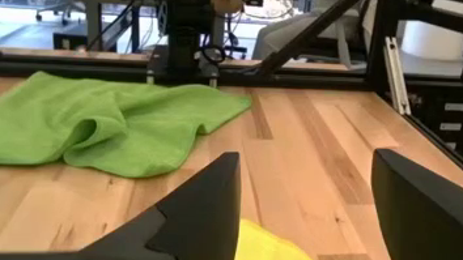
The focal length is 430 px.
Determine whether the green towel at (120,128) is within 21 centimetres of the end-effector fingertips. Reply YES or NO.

NO

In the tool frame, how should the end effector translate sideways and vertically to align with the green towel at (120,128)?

left 17.8 centimetres, then down 14.6 centimetres

